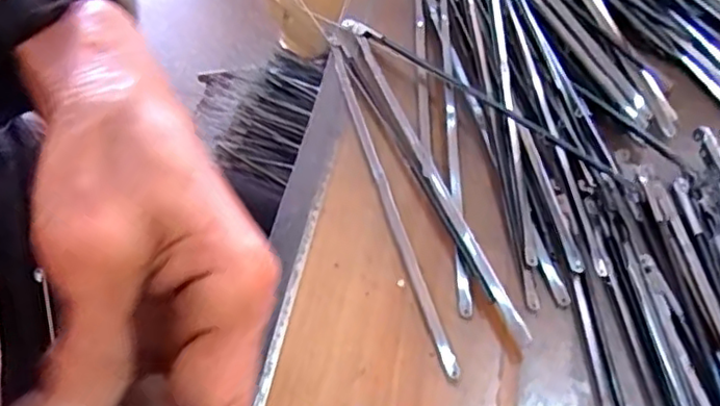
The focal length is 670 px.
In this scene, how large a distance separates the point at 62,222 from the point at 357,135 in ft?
0.508

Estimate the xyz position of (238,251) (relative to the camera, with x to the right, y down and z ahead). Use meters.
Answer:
(-0.035, 0.014, 0.193)

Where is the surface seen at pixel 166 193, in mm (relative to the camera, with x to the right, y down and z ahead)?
(-55, -3, 191)

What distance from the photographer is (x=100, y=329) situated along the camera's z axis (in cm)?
18.6

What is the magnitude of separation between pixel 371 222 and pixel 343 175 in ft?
0.091

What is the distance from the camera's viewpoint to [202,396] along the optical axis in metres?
0.183

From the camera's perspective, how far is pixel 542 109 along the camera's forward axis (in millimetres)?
296

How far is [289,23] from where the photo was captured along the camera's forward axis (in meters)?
1.103

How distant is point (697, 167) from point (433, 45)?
0.446 ft

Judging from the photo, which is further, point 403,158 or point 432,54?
point 432,54

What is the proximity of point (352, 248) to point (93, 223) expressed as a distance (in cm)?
11.6

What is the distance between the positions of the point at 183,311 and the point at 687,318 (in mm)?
176

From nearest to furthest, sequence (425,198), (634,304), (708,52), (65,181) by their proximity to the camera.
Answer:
(65,181) < (634,304) < (425,198) < (708,52)

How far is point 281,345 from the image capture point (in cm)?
25.6

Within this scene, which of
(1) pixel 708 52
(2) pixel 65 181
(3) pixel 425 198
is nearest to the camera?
(2) pixel 65 181

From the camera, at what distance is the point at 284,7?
3.513 feet

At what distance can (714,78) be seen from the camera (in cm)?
31.1

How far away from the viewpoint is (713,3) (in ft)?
1.076

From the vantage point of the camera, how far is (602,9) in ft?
1.083

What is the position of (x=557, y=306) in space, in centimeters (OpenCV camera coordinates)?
(7.5, 3.9, 25.6)

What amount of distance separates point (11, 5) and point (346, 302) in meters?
0.166

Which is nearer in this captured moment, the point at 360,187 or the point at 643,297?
the point at 643,297
